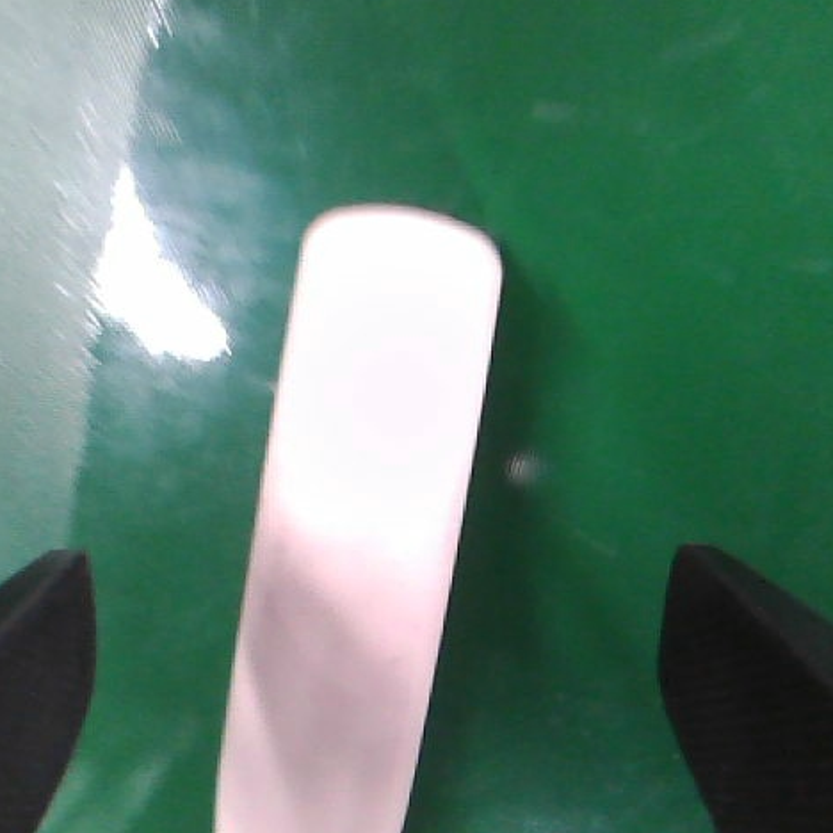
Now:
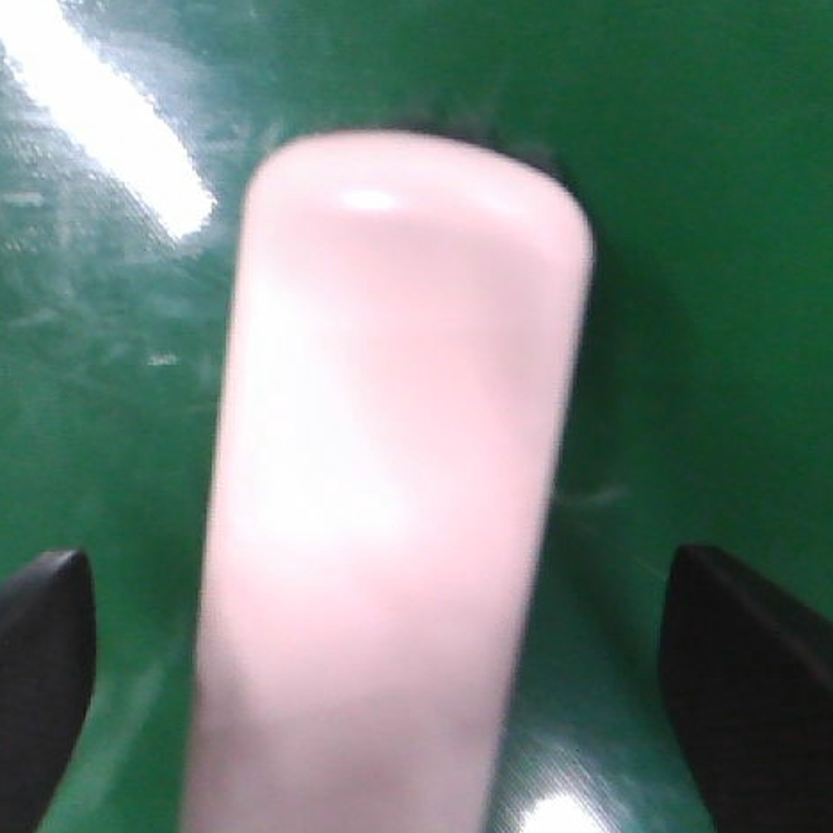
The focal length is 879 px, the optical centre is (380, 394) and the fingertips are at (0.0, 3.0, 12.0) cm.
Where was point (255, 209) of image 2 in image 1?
[307, 254]
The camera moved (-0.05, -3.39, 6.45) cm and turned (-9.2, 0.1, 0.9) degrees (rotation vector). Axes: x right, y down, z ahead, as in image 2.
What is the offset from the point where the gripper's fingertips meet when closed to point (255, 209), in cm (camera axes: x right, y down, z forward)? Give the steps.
Match in image 1: (307, 254)
Lens distortion: small
Without the rotation = (307, 254) rotated by (9.2, -0.1, -0.9) degrees = (299, 105)
Shift in y = 105 − 209 = -104 px
Pixels from centre = 105 − 394 = -289 px
Depth = (focal length × move down − pixels from centre × move ahead) / shift = (879 × (-3.39) − (-289) × 6.45) / (-104) = (-2979.81 − (-1864.05)) / (-104) = -1115.76 / (-104) = 10.7 cm
Right of the camera = (x − centre x) × depth / focal length = (255 − 380) × 10.7 / 879 = -1.5 cm
Down from the camera = (y − centre y) × depth / focal length = (209 − 394) × 10.7 / 879 = -2.3 cm
From the fingertips = (right, down, depth) − fingertips = (-1.5, -2.3, 10.7) − (0.0, 3.0, 12.0) = (-1.5, -5.3, -1.3) cm
Between the fingers? no
